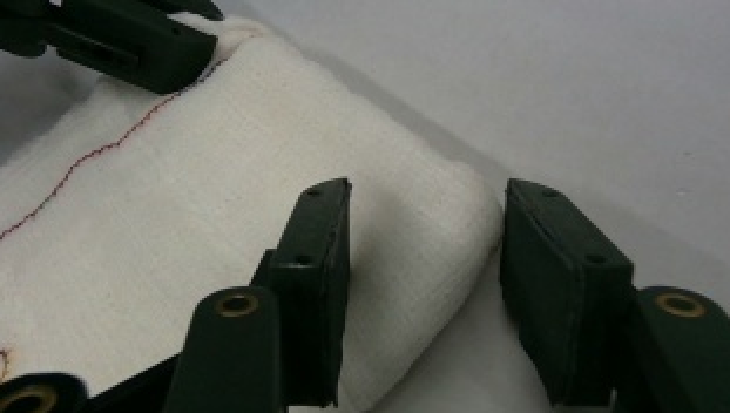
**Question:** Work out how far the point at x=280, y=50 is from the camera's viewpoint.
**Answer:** The camera sees the point at x=280, y=50 at a depth of 13.7 centimetres.

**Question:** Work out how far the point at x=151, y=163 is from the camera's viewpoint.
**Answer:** The camera sees the point at x=151, y=163 at a depth of 12.9 centimetres.

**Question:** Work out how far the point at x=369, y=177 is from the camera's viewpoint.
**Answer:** The camera sees the point at x=369, y=177 at a depth of 10.1 centimetres.

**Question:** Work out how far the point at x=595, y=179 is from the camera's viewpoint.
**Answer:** The camera sees the point at x=595, y=179 at a depth of 11.6 centimetres.

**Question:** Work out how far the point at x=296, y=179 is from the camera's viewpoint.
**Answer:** The camera sees the point at x=296, y=179 at a depth of 10.9 centimetres.

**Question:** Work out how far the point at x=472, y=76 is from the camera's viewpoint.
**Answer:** The camera sees the point at x=472, y=76 at a depth of 14.0 centimetres.

